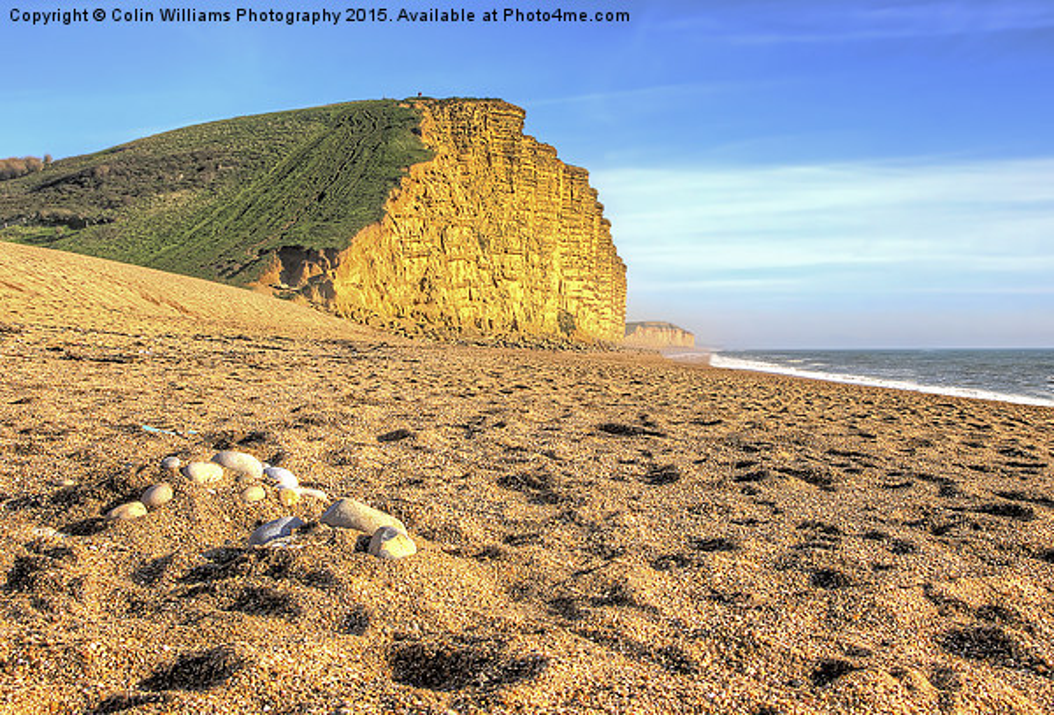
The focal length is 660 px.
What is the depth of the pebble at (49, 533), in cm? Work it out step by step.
Edge pixels: (31, 530), (67, 535)
Actual size ≈ 20.9 cm
Size in the image = √((67 - 31)² + (535 - 530)²) = 36 px
Depth = focal length · actual size / size in the image = 660 · 20.9 / 36 = 383.2 cm
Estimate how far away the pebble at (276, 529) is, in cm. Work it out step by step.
Edge pixels: (248, 539), (303, 521)
Actual size ≈ 35.0 cm
Size in the image = √((303 - 248)² + (539 - 521)²) = 58 px
Depth = focal length · actual size / size in the image = 660 · 35.0 / 58 = 398.3 cm
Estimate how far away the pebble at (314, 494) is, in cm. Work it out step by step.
Edge pixels: (296, 489), (328, 497)
Actual size ≈ 23.2 cm
Size in the image = √((328 - 296)² + (497 - 489)²) = 33 px
Depth = focal length · actual size / size in the image = 660 · 23.2 / 33 = 464.0 cm
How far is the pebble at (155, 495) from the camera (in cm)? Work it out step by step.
Edge pixels: (141, 496), (173, 496)
Actual size ≈ 20.5 cm
Size in the image = 173 - 141 = 32 px
Depth = focal length · actual size / size in the image = 660 · 20.5 / 32 = 422.8 cm
